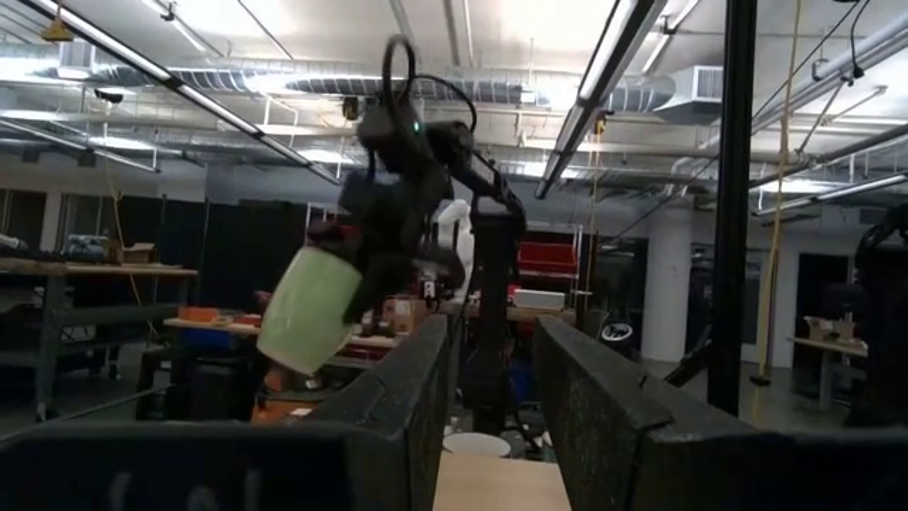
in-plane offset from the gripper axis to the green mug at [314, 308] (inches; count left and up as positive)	(6, -6)
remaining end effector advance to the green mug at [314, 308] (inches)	12
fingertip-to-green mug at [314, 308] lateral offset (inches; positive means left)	6
